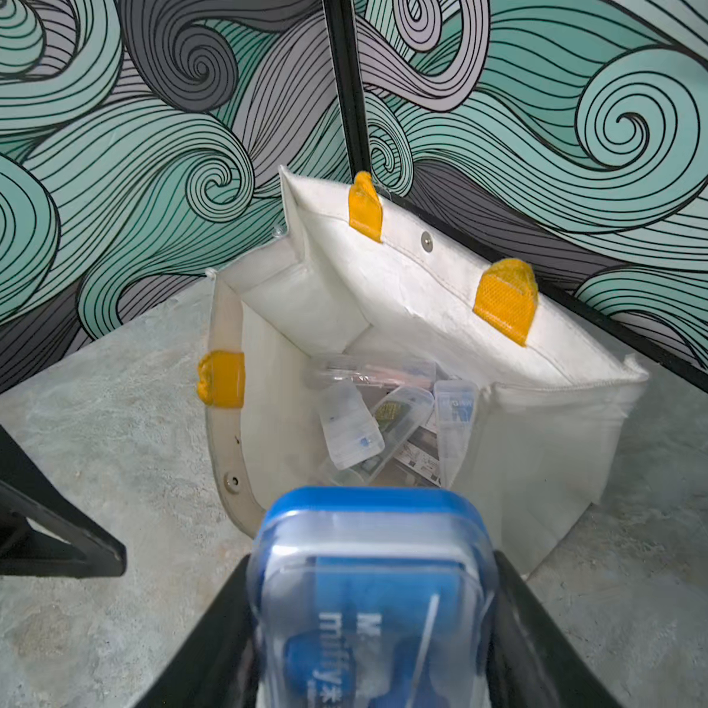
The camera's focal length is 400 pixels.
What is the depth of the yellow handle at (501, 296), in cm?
24.0
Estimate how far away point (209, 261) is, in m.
0.68
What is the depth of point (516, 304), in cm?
22.6
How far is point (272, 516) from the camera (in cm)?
8.2
